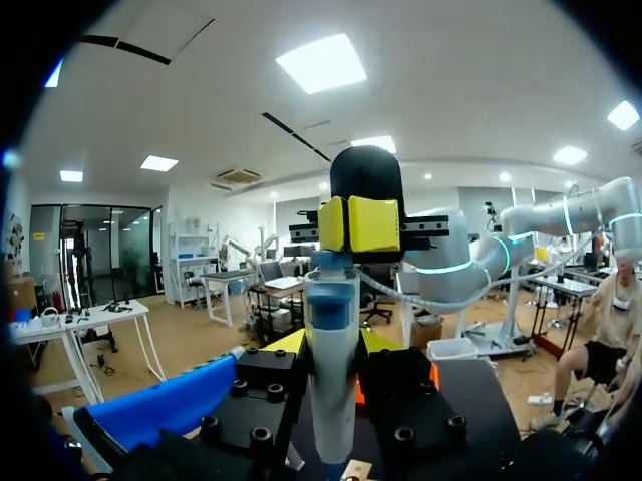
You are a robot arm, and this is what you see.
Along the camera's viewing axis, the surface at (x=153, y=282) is 416 cm out.
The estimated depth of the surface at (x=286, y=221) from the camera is 628 cm.
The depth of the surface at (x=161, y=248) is 375 cm.
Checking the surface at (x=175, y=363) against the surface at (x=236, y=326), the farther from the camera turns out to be the surface at (x=236, y=326).
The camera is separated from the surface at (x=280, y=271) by 253 cm.
